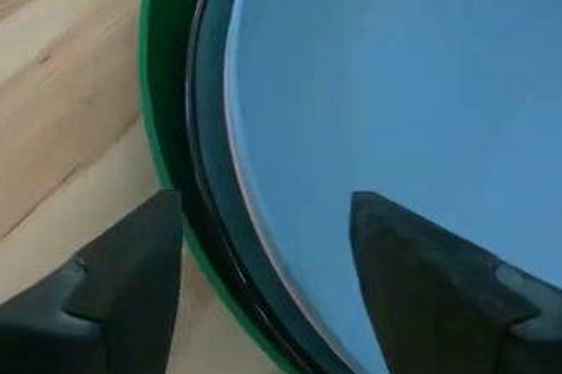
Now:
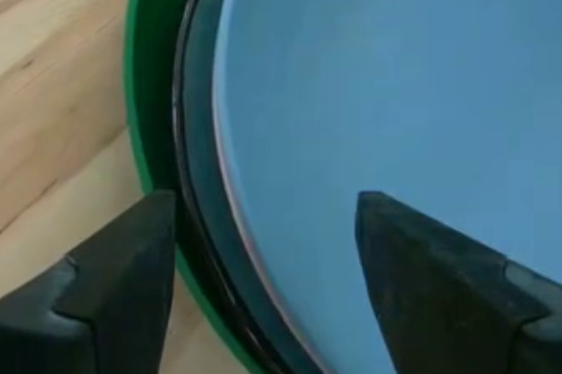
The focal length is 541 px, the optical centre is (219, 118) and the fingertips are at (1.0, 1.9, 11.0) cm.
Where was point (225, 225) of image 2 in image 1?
[237, 212]
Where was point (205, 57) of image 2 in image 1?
[216, 52]
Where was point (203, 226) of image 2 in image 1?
[216, 212]
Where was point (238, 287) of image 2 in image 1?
[249, 270]
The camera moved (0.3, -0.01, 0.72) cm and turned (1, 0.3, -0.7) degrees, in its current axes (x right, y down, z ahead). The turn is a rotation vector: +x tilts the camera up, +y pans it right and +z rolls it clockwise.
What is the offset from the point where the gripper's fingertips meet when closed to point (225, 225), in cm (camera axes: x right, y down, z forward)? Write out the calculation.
In image 1: (237, 212)
Lens distortion: small
With the camera's turn undone = (237, 212) rotated by (-1, -0.3, 0.7) degrees = (233, 222)
Parallax in x = 233 - 225 = 8 px, too small to triangulate
Estimated depth ≈ 13.4 cm
Right of the camera = (x - centre x) × depth / focal length = (225 - 219) × 13.4 / 541 = 0.1 cm
Down from the camera = (y - centre y) × depth / focal length = (225 - 118) × 13.4 / 541 = 2.7 cm
From the fingertips = (right, down, depth) - fingertips = (0.1, 2.7, 13.4) - (1.0, 1.9, 11.0) = (-0.9, 0.8, 2.4) cm
Would the fingertips close on that exact spot? no
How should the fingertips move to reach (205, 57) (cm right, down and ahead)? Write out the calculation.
In image 1: (216, 52)
Lens distortion: small
With the camera's turn undone = (216, 52) rotated by (-1, -0.3, 0.7) degrees = (214, 62)
Parallax in x = 214 - 205 = 9 px, too small to triangulate
Estimated depth ≈ 15.0 cm
Right of the camera = (x - centre x) × depth / focal length = (205 - 219) × 15.0 / 541 = -0.4 cm
Down from the camera = (y - centre y) × depth / focal length = (57 - 118) × 15.0 / 541 = -1.7 cm
From the fingertips = (right, down, depth) - fingertips = (-0.4, -1.7, 15.0) - (1.0, 1.9, 11.0) = (-1.4, -3.6, 4.0) cm
Would the fingertips close on that exact spot? no
